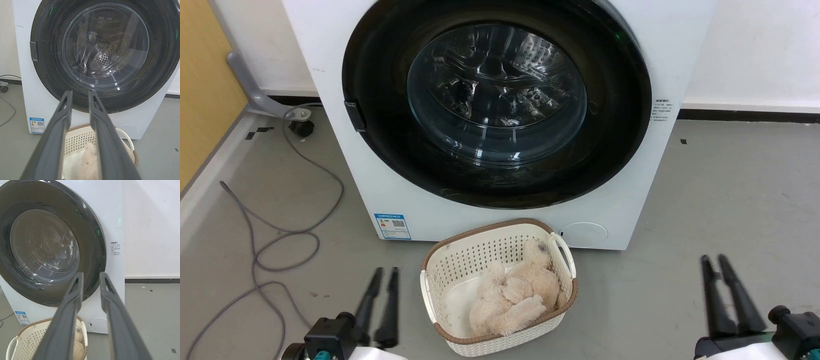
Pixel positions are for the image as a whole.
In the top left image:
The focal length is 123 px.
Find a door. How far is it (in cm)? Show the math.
Pixel: (163, 50)
Edge pixels: (31, 56), (179, 56)
Apparent span = 179 − 31 = 148 px
Actual span ≈ 48.5 cm
Depth = focal length × actual span / apparent span = 123 × 48.5 / 148 = 40.3 cm
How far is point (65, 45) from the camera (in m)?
0.448
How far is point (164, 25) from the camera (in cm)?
35.8
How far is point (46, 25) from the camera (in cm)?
36.6
